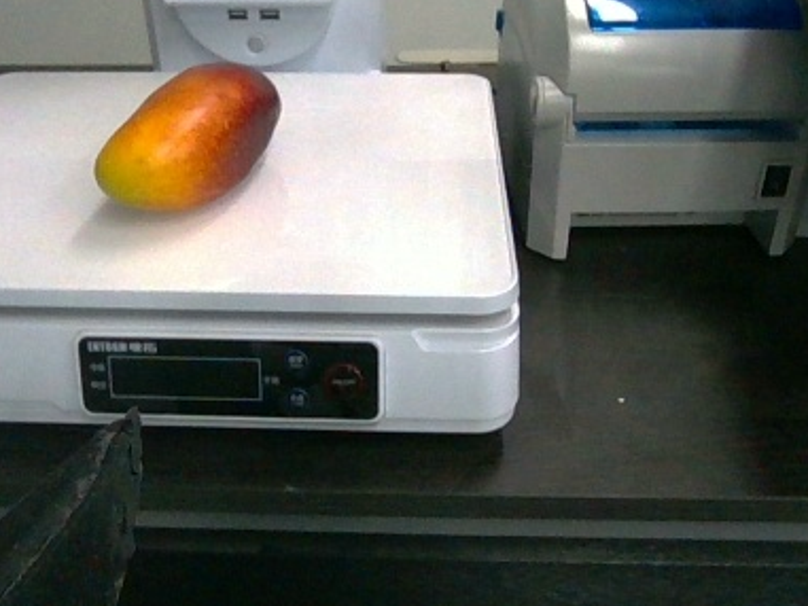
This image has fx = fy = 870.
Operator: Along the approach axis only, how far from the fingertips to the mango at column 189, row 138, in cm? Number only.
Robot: 29.7
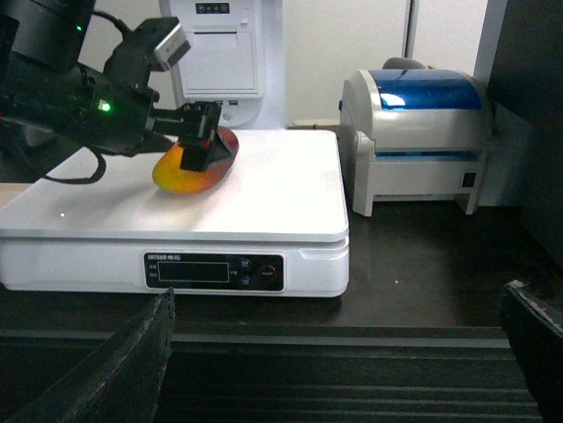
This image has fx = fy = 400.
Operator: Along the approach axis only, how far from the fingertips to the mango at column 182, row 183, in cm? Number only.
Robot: 28.0
